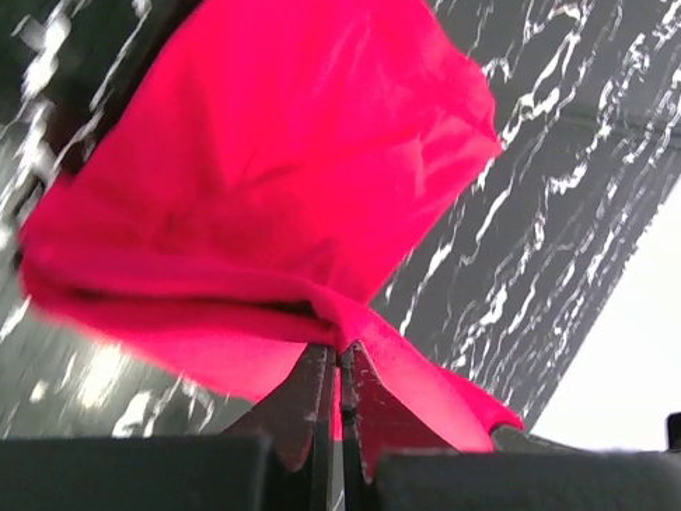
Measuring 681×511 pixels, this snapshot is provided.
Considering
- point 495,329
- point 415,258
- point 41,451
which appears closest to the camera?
point 41,451

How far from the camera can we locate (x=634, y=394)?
0.695 meters

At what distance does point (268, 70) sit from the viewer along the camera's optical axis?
0.896ft

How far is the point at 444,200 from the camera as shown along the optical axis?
1.285 feet

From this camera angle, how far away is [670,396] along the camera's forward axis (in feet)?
2.199

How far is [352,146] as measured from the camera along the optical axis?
0.318 m

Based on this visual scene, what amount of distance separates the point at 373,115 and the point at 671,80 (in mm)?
435

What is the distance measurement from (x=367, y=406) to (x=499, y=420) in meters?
0.235

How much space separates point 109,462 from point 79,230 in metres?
0.230

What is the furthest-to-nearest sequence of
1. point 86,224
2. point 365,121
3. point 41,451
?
point 365,121 > point 86,224 > point 41,451

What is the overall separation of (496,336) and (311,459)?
1.667ft

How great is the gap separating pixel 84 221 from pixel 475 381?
0.428 meters

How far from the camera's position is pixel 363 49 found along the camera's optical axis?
30.5 centimetres

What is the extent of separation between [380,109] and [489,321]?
27.8cm

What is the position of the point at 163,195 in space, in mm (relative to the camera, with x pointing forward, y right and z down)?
(262, -84, -28)

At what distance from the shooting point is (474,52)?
1.221ft

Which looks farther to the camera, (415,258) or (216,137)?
(415,258)

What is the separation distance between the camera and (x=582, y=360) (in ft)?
2.381

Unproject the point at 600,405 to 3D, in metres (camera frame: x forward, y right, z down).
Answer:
(0.715, 0.349, 0.201)

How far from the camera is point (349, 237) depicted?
0.336 metres

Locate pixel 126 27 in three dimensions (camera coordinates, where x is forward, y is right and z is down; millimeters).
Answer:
(234, -90, -96)

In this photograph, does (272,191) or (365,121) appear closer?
(272,191)

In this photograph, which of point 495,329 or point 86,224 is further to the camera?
point 495,329
